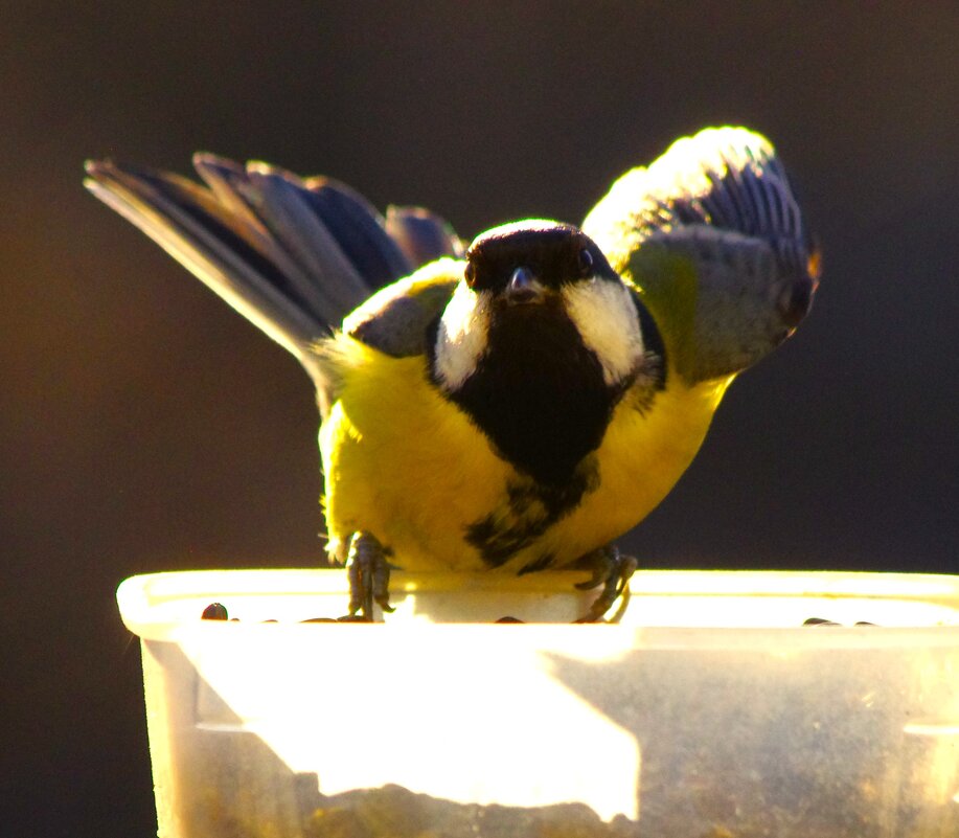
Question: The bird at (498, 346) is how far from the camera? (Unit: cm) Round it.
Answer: 32 cm.

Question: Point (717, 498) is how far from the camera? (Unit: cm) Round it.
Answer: 48 cm.

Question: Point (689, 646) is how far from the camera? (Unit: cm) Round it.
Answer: 23 cm.

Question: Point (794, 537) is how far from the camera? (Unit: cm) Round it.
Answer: 47 cm.

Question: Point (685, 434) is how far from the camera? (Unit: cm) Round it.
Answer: 34 cm.

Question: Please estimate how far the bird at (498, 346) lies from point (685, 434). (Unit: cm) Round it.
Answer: Around 3 cm, point to point.

